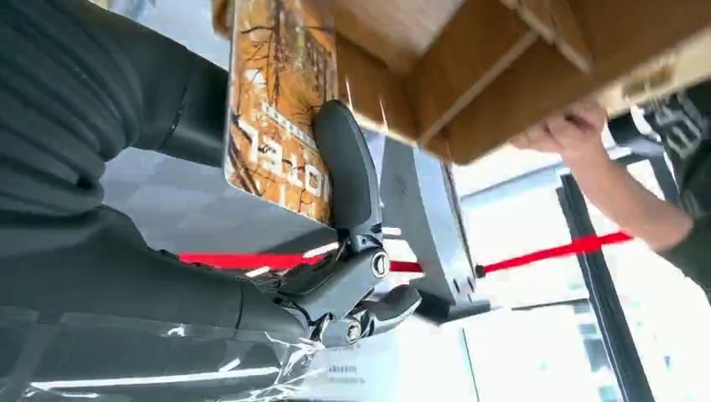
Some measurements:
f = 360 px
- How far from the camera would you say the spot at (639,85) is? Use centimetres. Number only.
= 46.4
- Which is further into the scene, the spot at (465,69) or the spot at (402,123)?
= spot at (402,123)
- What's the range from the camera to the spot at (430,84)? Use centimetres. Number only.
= 24.1
